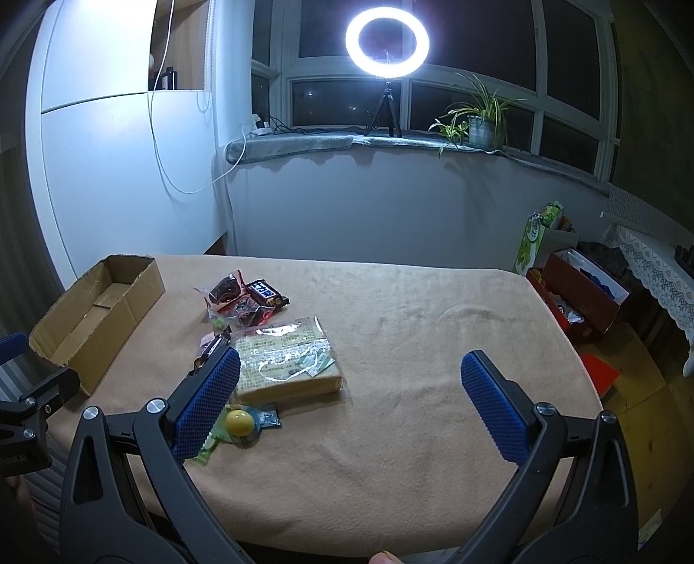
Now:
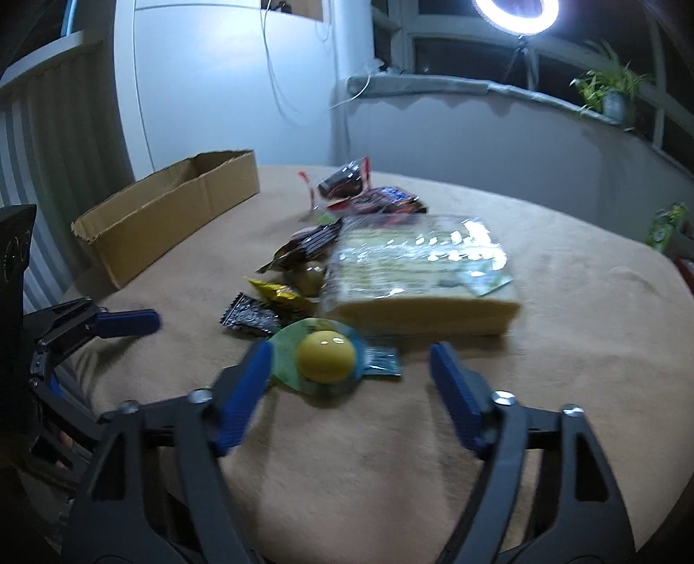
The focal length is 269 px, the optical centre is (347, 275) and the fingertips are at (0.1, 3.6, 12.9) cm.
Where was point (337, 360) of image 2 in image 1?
[245, 424]
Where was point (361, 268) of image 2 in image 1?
[245, 371]
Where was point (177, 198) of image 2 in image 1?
[111, 319]
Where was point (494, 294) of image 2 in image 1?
[322, 373]
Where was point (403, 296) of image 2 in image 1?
[270, 385]
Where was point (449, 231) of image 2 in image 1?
[293, 336]
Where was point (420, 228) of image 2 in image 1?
[276, 336]
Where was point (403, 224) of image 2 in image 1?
[266, 334]
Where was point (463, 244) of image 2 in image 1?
[302, 343]
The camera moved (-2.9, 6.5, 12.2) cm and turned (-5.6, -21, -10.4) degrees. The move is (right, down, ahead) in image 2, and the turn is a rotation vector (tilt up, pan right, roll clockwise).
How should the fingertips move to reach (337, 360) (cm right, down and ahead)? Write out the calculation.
Match in image 1: (245, 424)
Lens distortion: too large to triangulate
Depth ~ 12.1 cm
Right of the camera ~ -0.5 cm
Down from the camera ~ 4.0 cm
From the fingertips = (right, down, depth) - fingertips = (-0.5, 4.0, 12.1) - (0.1, 3.6, 12.9) = (-0.6, 0.4, -0.8) cm
Between the fingers? yes
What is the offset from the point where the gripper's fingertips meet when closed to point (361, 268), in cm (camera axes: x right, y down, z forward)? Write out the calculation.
Match in image 1: (245, 371)
Lens distortion: too large to triangulate
Depth ~ 15.4 cm
Right of the camera = (x - centre x) * depth / focal length = (361 - 347) * 15.4 / 269 = 0.8 cm
Down from the camera = (y - centre y) * depth / focal length = (268 - 275) * 15.4 / 269 = -0.4 cm
From the fingertips = (right, down, depth) - fingertips = (0.8, -0.4, 15.4) - (0.1, 3.6, 12.9) = (0.7, -4.0, 2.5) cm
Between the fingers? no
